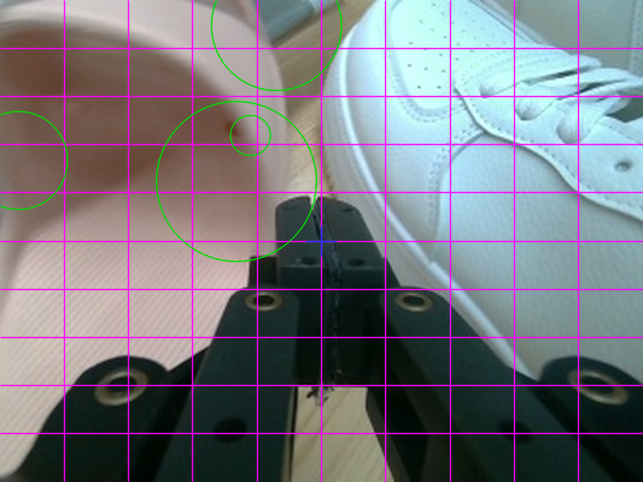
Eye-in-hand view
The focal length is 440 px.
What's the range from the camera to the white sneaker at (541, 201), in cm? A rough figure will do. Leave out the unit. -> 13
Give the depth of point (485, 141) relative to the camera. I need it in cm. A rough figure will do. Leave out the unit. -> 14
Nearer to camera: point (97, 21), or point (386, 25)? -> point (97, 21)
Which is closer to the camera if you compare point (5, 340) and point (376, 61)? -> point (5, 340)
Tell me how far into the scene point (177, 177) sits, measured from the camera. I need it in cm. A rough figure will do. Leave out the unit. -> 19
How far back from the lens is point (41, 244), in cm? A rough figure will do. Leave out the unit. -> 16
